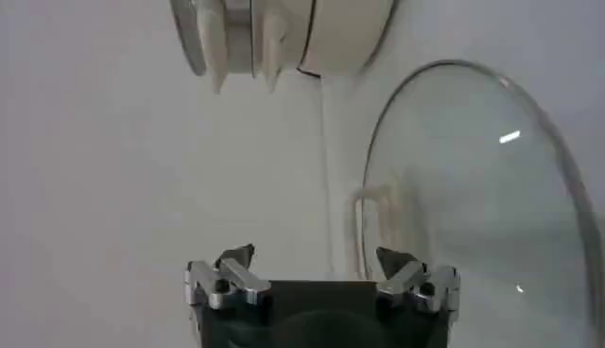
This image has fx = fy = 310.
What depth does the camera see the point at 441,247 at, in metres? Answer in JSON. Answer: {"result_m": 0.249}
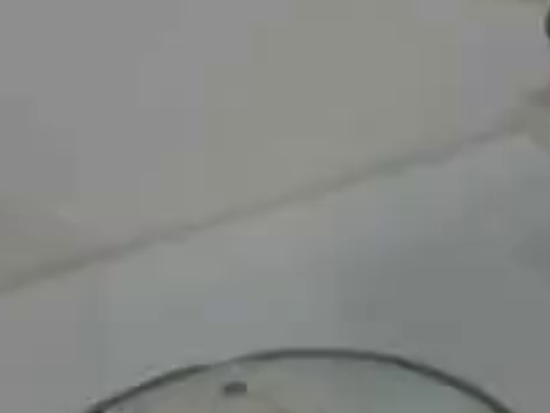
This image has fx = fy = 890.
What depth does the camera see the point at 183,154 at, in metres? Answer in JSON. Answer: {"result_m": 0.650}
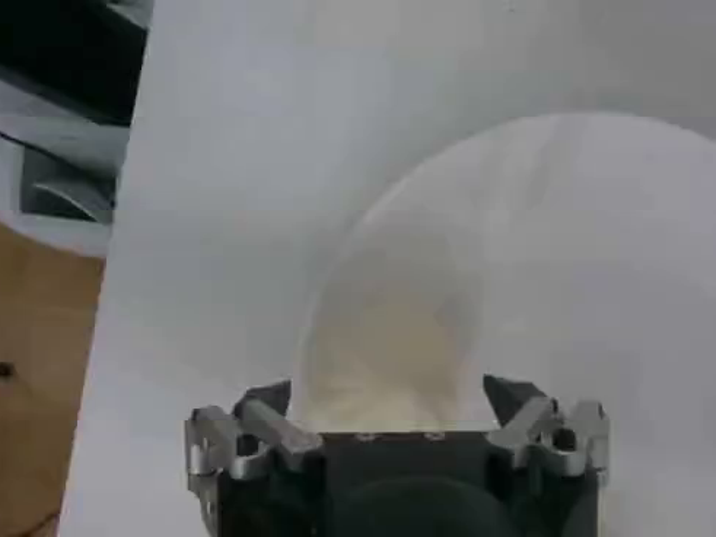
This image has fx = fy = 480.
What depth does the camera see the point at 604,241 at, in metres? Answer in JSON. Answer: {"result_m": 0.256}
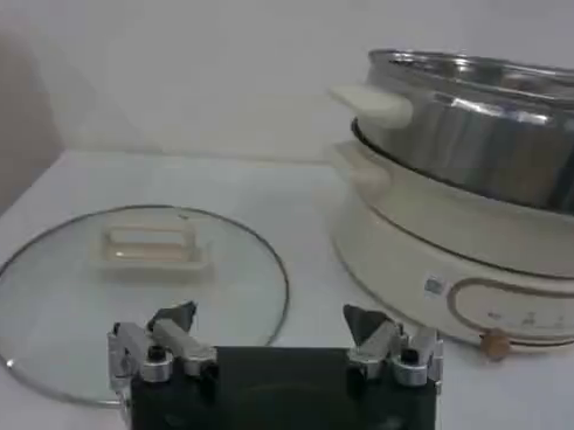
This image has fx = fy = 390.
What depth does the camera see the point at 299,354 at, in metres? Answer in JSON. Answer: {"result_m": 0.131}
